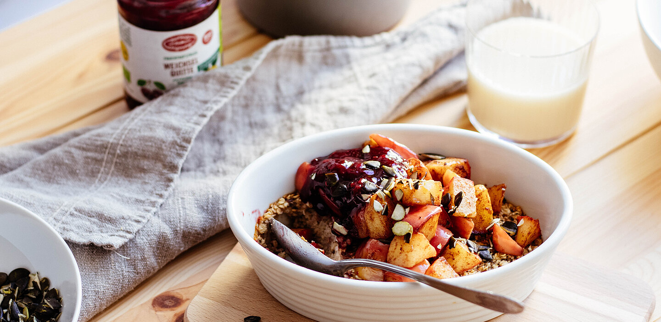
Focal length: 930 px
1. How far back from the lens is the diced apple piece at <410, 250>?
49.0 cm
2. i need the depth for the jar label at <168, 55>
65.7 cm
3. Determine whether the red berry jam topping at <349, 180> is positioned at a distance of less than 110 cm from the camera. Yes or no?
yes
4. How far apart are the metal spoon at <340, 266> and the jar label at <168, 55> in real space, point to point?
23.5 cm
5. What distance is the metal spoon at <340, 266> from the camera at?
50.2 cm
6. Looking at this photo, is point <210, 0> farther from the camera than the spoon handle at <444, 286>? Yes or no?
yes
7. If you stretched a string from the spoon handle at <444, 286> straight to the red berry jam topping at <349, 180>, how long would it be?
9.7 cm
8. So is point <348, 119> further from the camera than 30 cm, would you say? Yes or no?
yes
